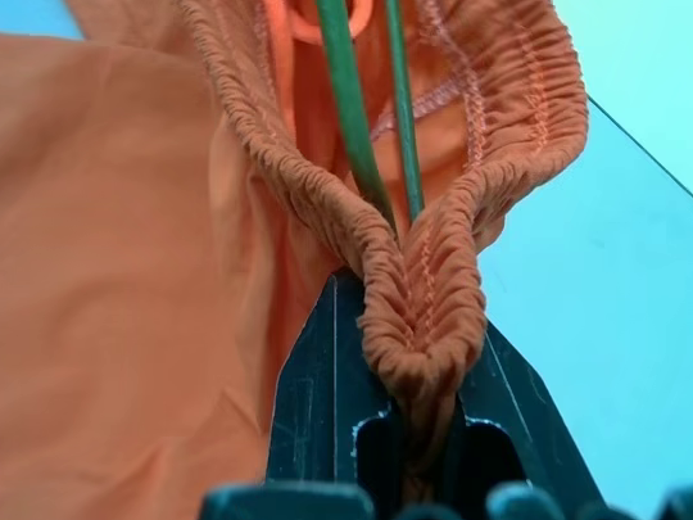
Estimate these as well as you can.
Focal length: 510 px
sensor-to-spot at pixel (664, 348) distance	29.2 centimeters
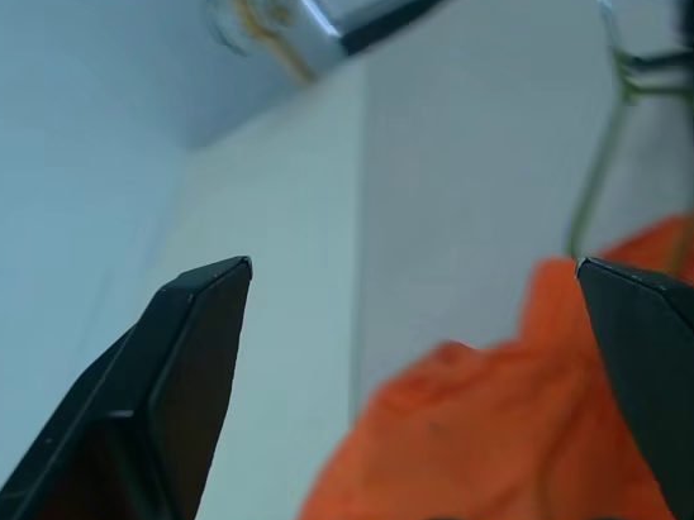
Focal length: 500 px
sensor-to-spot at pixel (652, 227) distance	32.2 centimeters
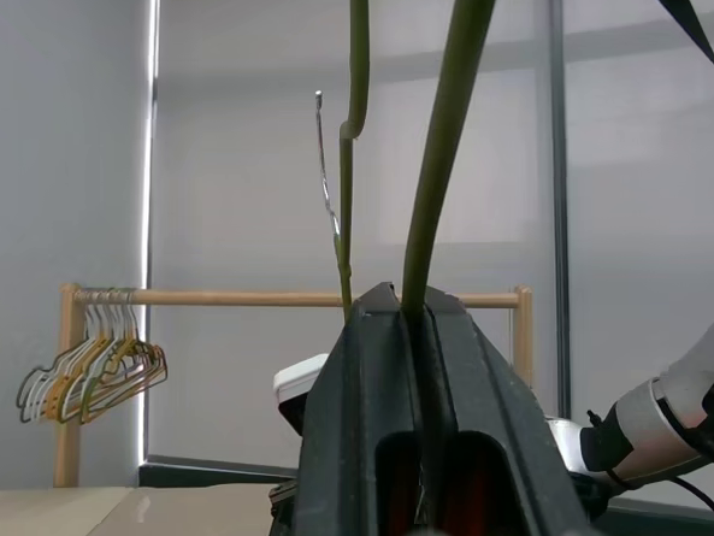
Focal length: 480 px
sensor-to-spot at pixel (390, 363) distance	6.8 centimeters
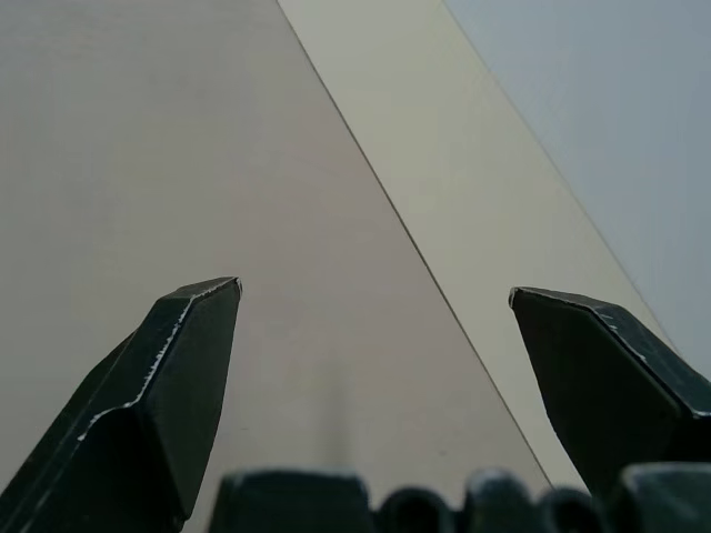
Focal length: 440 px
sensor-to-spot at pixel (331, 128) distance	27.8 centimeters
